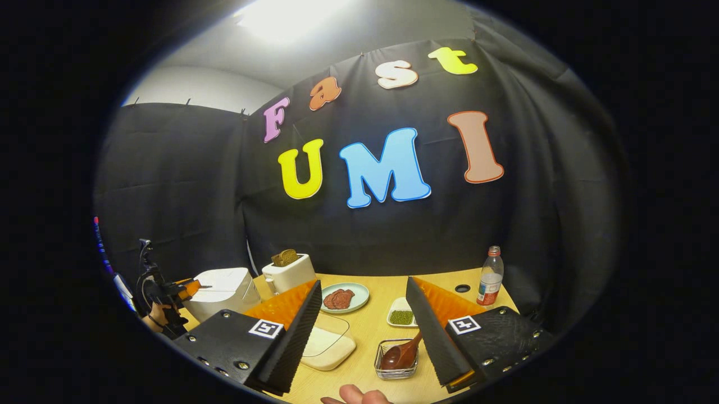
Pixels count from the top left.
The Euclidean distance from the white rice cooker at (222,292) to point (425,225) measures 0.70 m.
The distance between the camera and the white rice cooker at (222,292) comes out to 0.32 m.
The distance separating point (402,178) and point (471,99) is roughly 0.48 m.
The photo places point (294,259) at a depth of 0.69 m.
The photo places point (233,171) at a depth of 1.07 m.
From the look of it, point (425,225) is 0.61 m from the camera.
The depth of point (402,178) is 0.63 m.
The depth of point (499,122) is 0.44 m.
